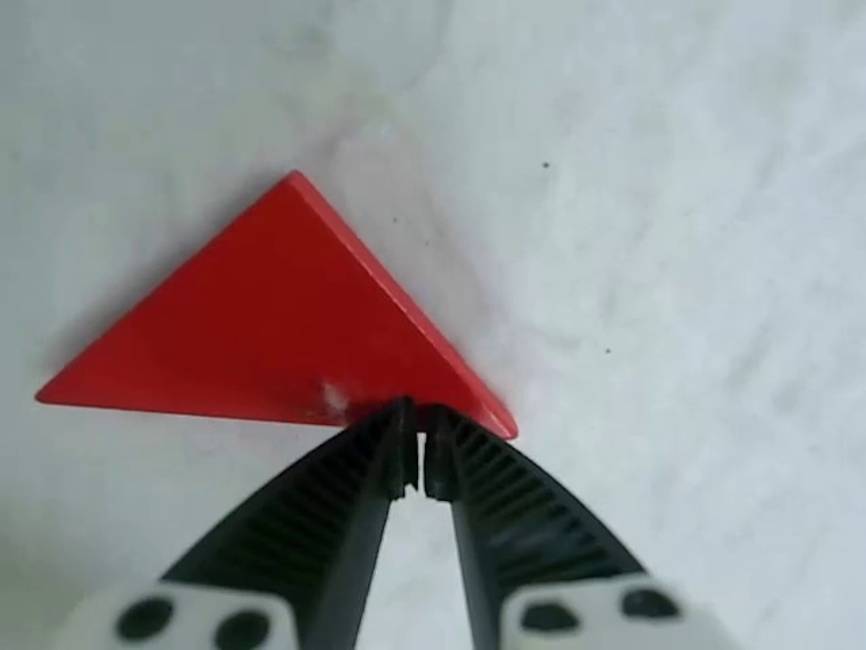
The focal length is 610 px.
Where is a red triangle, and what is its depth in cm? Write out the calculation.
Pixel: (272, 327)
Opposite edges: (276, 422), (295, 172)
Apparent size = sqrt((295 - 276)^2 + (422 - 172)^2) = 251 px
Real size ≈ 4.8 cm
Distance from the camera = focal length * real size / apparent size = 610 * 4.8 / 251 = 11.7 cm
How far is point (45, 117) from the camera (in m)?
0.109
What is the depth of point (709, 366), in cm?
12.9
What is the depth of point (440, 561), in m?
0.143
